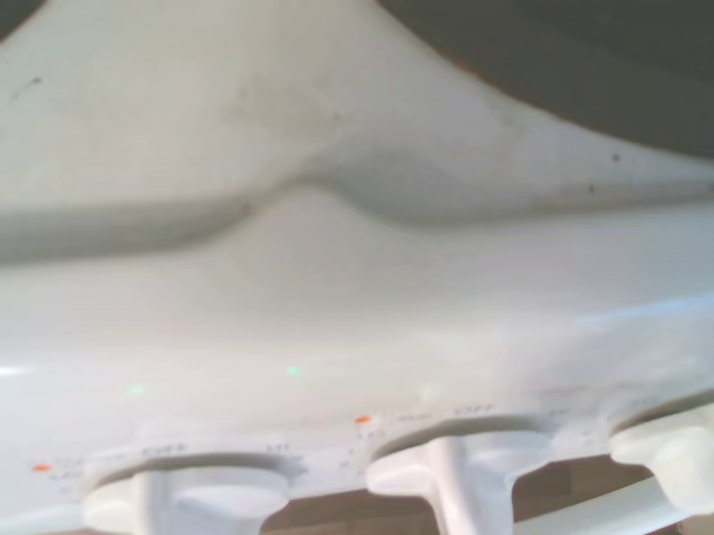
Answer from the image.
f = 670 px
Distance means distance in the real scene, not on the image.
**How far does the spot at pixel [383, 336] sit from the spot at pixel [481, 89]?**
about 2.2in

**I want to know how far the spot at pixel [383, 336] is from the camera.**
about 4.9in

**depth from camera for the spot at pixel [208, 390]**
about 4.9in

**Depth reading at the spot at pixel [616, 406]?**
about 6.8in

